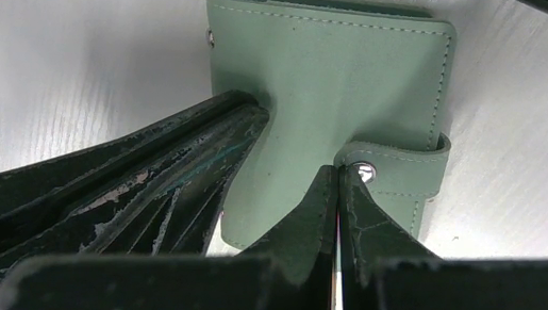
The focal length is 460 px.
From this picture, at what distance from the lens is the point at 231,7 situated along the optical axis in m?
0.148

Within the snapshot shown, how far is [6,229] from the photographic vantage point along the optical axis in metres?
0.126

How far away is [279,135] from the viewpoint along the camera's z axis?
16.6 cm

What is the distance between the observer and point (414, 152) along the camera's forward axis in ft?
0.499

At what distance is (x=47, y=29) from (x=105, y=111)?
3.7 cm

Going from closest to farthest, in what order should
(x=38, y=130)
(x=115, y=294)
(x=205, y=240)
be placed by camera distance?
(x=115, y=294) < (x=205, y=240) < (x=38, y=130)

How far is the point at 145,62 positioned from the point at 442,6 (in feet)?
0.364

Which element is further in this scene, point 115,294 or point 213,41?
point 213,41

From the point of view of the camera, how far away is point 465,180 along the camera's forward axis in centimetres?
16.3

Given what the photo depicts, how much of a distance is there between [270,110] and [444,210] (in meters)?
0.078

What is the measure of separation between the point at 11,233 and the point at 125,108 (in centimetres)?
8.0

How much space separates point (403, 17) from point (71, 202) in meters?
0.107

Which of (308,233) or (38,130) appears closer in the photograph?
(308,233)

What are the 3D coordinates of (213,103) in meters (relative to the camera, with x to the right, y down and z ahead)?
(-0.019, -0.017, 0.152)

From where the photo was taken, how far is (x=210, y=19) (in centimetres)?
15.4

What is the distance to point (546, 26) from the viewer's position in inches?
4.95

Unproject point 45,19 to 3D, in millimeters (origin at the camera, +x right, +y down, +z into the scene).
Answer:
(-86, -52, 185)

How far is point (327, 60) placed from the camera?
0.145 m

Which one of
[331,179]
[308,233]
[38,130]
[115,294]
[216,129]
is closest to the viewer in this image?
[115,294]

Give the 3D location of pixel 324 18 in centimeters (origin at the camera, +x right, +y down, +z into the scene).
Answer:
(1.6, -4.2, 13.9)

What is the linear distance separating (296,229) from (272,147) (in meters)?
0.078

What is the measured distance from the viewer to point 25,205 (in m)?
0.128
